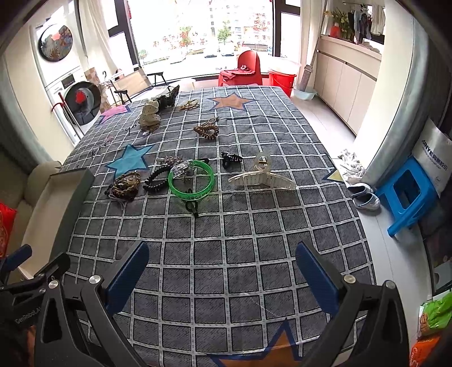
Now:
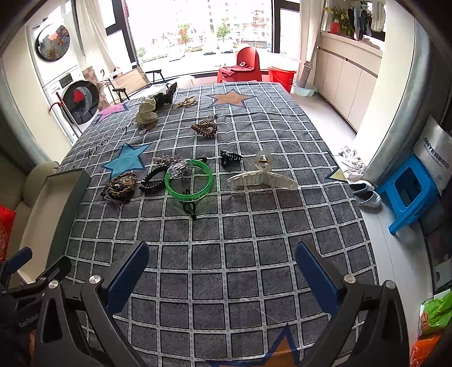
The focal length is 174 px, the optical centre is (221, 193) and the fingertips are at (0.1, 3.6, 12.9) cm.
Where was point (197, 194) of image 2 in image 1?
[199, 193]
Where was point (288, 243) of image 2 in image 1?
[286, 240]
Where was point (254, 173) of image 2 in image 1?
[253, 173]
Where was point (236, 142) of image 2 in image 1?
[236, 144]
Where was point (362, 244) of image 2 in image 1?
[358, 242]
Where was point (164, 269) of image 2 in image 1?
[167, 264]
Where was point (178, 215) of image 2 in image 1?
[181, 213]
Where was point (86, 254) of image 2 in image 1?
[89, 250]
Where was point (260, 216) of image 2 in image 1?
[259, 214]
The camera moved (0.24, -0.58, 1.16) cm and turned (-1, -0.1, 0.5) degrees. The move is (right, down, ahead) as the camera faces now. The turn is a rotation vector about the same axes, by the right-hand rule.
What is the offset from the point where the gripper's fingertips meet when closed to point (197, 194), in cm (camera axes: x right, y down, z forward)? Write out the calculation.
In image 1: (199, 193)
Lens distortion: small
With the camera's turn undone = (199, 193) rotated by (1, 0.1, -0.5) degrees = (199, 190)
Shift in y = 190 − 194 = -4 px, too small to triangulate
Depth by eye ≈ 25.7 cm
Right of the camera = (x − centre x) × depth ÷ focal length = (197 − 221) × 25.7 ÷ 174 = -3.5 cm
Down from the camera = (y − centre y) × depth ÷ focal length = (194 − 193) × 25.7 ÷ 174 = 0.1 cm
Offset = (right, down, depth) − fingertips = (-3.5, 0.1, 25.7) − (0.1, 3.6, 12.9) = (-3.6, -3.5, 12.8) cm
Is that point where the fingertips would close? no
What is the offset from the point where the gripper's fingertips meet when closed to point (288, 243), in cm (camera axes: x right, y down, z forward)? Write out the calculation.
In image 1: (286, 240)
Lens distortion: small
With the camera's turn undone = (286, 240) rotated by (1, 0.1, -0.5) degrees = (286, 236)
Shift in y = 236 − 243 = -7 px, too small to triangulate
Depth by eye ≈ 21.5 cm
Right of the camera ≈ 9.0 cm
Down from the camera ≈ 6.7 cm
Offset = (right, down, depth) − fingertips = (9.0, 6.7, 21.5) − (0.1, 3.6, 12.9) = (8.9, 3.1, 8.6) cm
Is that point where the fingertips would close? no
